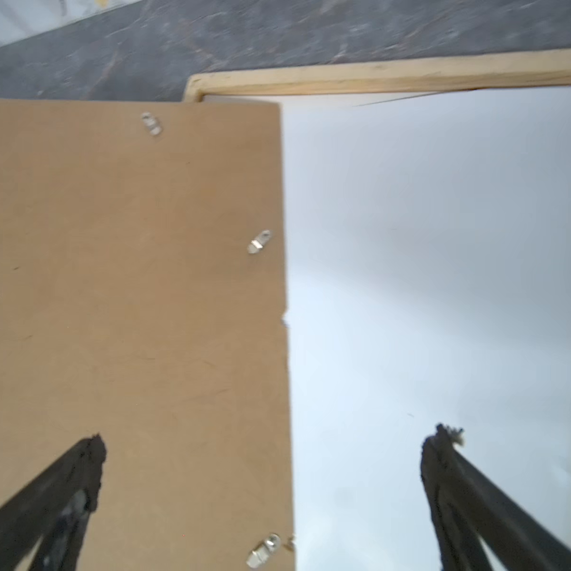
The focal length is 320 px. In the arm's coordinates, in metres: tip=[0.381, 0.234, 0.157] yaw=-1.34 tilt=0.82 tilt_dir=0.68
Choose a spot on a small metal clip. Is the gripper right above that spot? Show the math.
Small metal clip: at (260, 241)
Spot straight below the gripper: (343, 404)
Offset right in the picture ≈ -0.052 m
Offset up in the picture ≈ 0.112 m
Picture right, in the arm's axes = (cos(yaw), sin(yaw)) = (cos(-1.34), sin(-1.34)) = (0.229, -0.973)
Picture up, in the arm's axes = (-sin(yaw), cos(yaw)) = (0.973, 0.229)
Move = offset right × picture right + offset up × picture up = -0.052 × (0.229, -0.973) + 0.112 × (0.973, 0.229) = (0.097, 0.076) m
New position = tip + move = (0.381, 0.234) + (0.097, 0.076) = (0.478, 0.310) m
Length of the move = √(0.097² + 0.076²) = 0.123 m
Lined up (within 0.02 m)? 0.123 ≥ 0.02, so no
